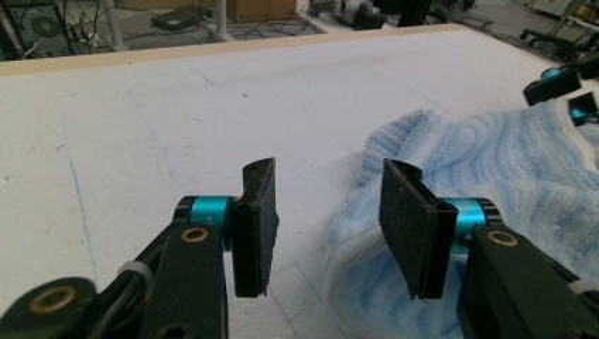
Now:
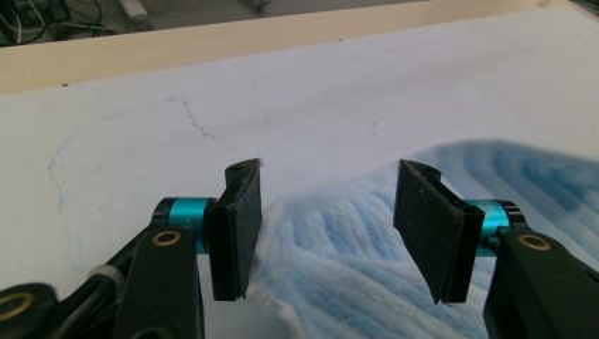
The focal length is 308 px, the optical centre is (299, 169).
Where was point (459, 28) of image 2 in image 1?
[381, 40]
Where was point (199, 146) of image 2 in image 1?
[211, 88]
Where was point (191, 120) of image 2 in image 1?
[205, 78]
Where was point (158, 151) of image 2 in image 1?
[187, 89]
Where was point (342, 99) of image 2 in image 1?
[297, 71]
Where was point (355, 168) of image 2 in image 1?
[303, 99]
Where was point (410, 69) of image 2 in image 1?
[343, 59]
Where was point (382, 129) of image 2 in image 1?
[321, 84]
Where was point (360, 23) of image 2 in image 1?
[312, 38]
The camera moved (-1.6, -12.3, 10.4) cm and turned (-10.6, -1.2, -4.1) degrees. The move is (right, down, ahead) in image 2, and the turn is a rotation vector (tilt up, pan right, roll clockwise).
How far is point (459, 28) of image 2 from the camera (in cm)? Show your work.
Same point in image 1: (381, 40)
Lens distortion: small
Corrected for the turn = (381, 40) rotated by (10.6, 1.2, 4.1) degrees = (409, -27)
Disparity in y = -27 − 28 = -55 px
Pixels from centre = -27 − 169 = -196 px
Depth = (focal length × move down − pixels from centre × move ahead) ÷ disparity = (308 × (-12.3) − (-196) × 10.4) ÷ (-55) = (-3788.4 − (-2038.4)) ÷ (-55) = -1750 ÷ (-55) = 31.8 cm
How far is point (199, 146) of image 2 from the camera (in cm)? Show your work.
Same point in image 1: (211, 88)
Lens distortion: small
Corrected for the turn = (211, 88) rotated by (10.6, 1.2, 4.1) degrees = (220, 17)
Disparity in y = 17 − 146 = -129 px
Pixels from centre = 17 − 169 = -152 px
Depth = (focal length × move down − pixels from centre × move ahead) ÷ disparity = (308 × (-12.3) − (-152) × 10.4) ÷ (-129) = (-3788.4 − (-1580.8)) ÷ (-129) = -2207.6 ÷ (-129) = 17.1 cm
